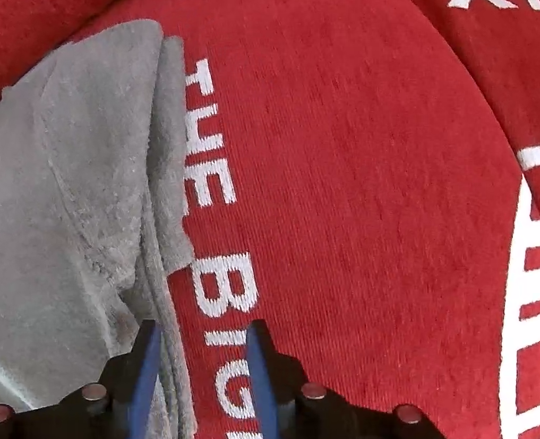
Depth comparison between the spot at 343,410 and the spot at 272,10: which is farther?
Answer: spot at 272,10
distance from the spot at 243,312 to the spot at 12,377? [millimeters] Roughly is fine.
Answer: 146
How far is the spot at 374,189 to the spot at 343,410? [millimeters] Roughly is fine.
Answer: 113
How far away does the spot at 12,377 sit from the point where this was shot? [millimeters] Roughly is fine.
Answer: 131
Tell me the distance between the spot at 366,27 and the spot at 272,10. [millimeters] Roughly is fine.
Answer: 64
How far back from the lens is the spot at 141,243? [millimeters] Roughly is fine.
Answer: 143
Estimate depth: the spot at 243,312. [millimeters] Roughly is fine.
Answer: 157
